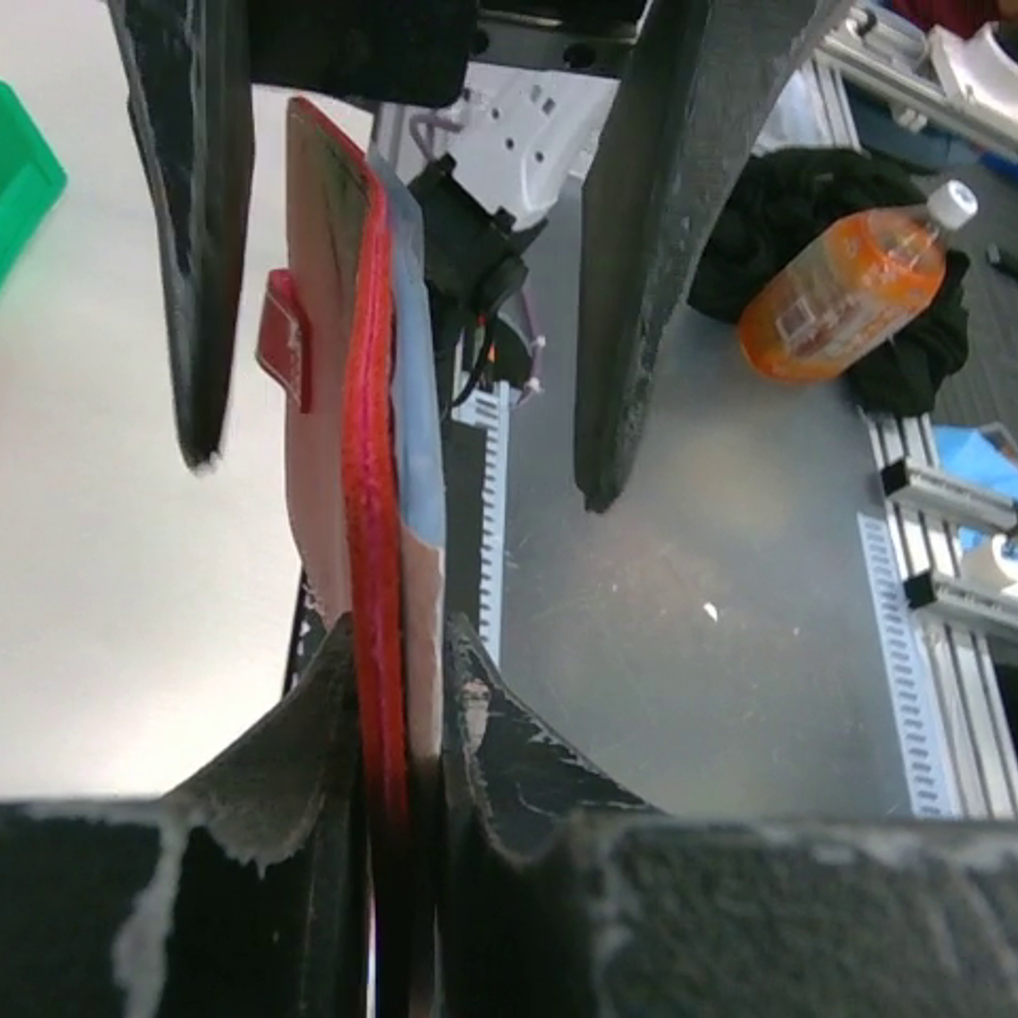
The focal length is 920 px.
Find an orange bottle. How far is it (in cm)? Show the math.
Location: (853, 287)
Endpoints: (824, 233), (900, 325)
Apparent size = sqrt((900 - 824)^2 + (325 - 233)^2) = 119 px
Real size ≈ 9.6 cm
Depth = focal length * real size / apparent size = 920 * 9.6 / 119 = 74.2 cm
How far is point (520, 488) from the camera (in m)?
0.644
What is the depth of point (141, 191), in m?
0.630
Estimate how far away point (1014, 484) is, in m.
2.006
